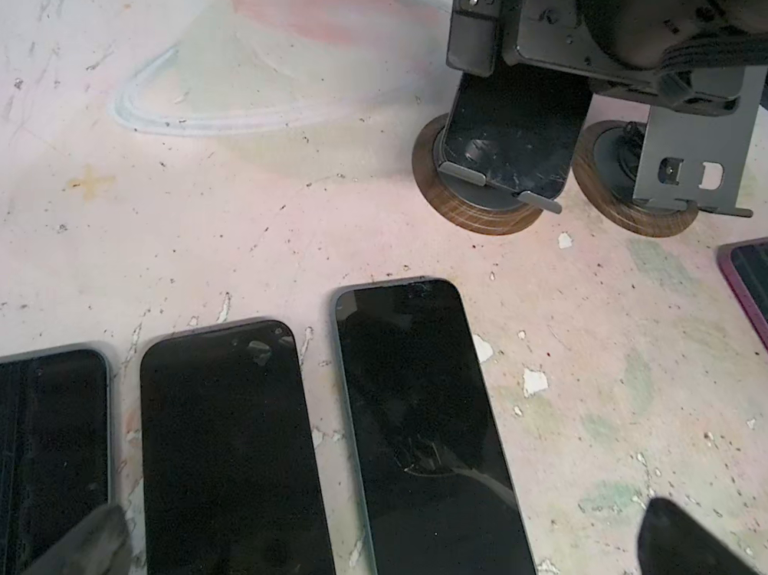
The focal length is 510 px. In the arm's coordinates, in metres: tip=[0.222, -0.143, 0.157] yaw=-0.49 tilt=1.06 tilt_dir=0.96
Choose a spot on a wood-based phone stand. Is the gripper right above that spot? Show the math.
Wood-based phone stand: pixel (485, 208)
Where the gripper would land: (301, 563)
Offset right in the picture: about 0.100 m
Offset up in the picture: about 0.174 m
Picture right, in the arm's axes = (cos(yaw), sin(yaw)) = (cos(-0.49), sin(-0.49)) = (0.882, -0.471)
Picture up, in the arm's axes = (-sin(yaw), cos(yaw)) = (0.471, 0.882)
Move = offset right * picture right + offset up * picture up = 0.100 * (0.882, -0.471) + 0.174 * (0.471, 0.882) = (0.170, 0.106) m
New position = tip + move = (0.222, -0.143) + (0.170, 0.106) = (0.392, -0.037) m
Distance to move = sqrt(0.170^2 + 0.106^2) = 0.200 m
Lined up (within 0.02 m)? 0.200 >= 0.02, so no
